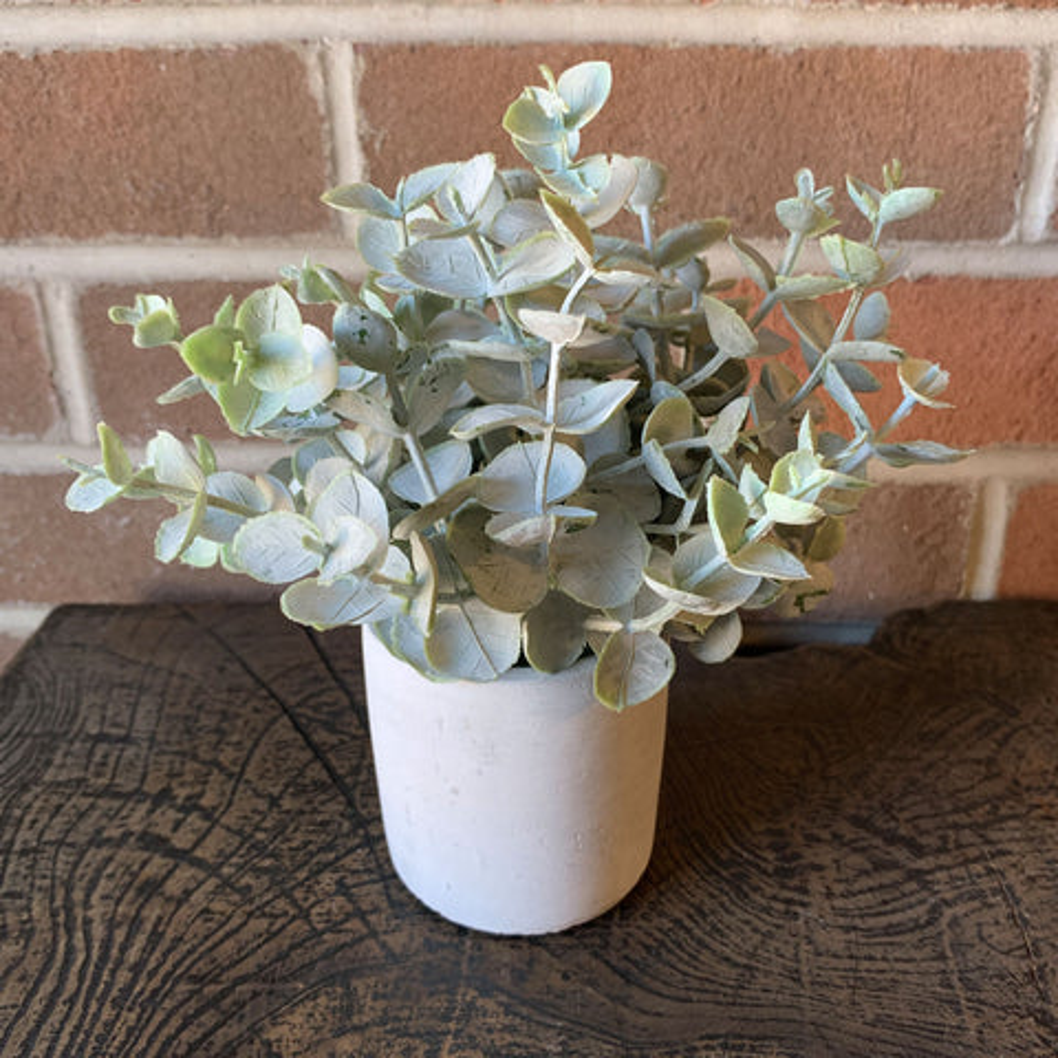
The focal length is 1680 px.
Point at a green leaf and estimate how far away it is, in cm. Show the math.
Location: (338, 602)
Edges: (281, 602), (400, 602)
Size in the image = 400 − 281 = 119 px
Actual size ≈ 2.6 cm
Depth = focal length × actual size / size in the image = 1680 × 2.6 / 119 = 36.7 cm
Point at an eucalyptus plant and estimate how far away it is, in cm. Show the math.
Location: (536, 413)
Edges: (73, 486), (933, 366)
Size in the image = √((933 − 73)² + (486 − 366)²) = 868 px
Actual size ≈ 19.3 cm
Depth = focal length × actual size / size in the image = 1680 × 19.3 / 868 = 37.4 cm
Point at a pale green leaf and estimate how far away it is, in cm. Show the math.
Location: (497, 563)
Edges: (450, 521), (536, 602)
Size in the image = √((536 − 450)² + (602 − 521)²) = 118 px
Actual size ≈ 2.6 cm
Depth = focal length × actual size / size in the image = 1680 × 2.6 / 118 = 37.0 cm
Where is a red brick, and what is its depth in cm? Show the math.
Location: (737, 117)
Edges: (360, 98), (1021, 137)
Size in the image = √((1021 − 360)² + (137 − 98)²) = 662 px
Actual size ≈ 20.8 cm
Depth = focal length × actual size / size in the image = 1680 × 20.8 / 662 = 52.8 cm
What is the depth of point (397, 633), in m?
0.384
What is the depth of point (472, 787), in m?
0.413
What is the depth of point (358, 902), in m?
0.446
